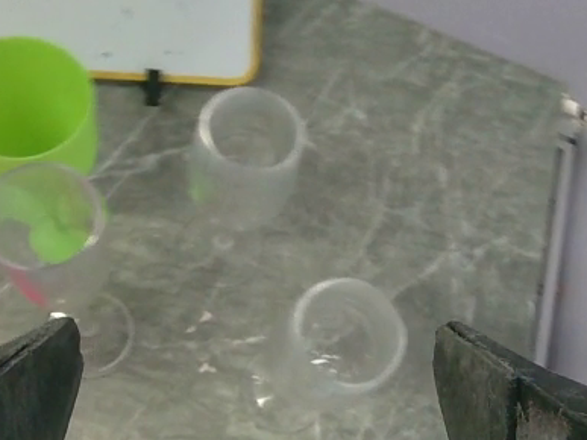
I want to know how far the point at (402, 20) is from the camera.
Around 0.650 m
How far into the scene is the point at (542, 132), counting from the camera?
Around 0.626 m
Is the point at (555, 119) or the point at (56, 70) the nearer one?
The point at (56, 70)
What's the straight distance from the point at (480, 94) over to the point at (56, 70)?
Around 0.430 m
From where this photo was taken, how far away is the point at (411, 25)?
Around 0.650 m
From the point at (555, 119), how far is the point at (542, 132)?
Around 0.027 m
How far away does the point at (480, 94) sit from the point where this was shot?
Around 0.629 m
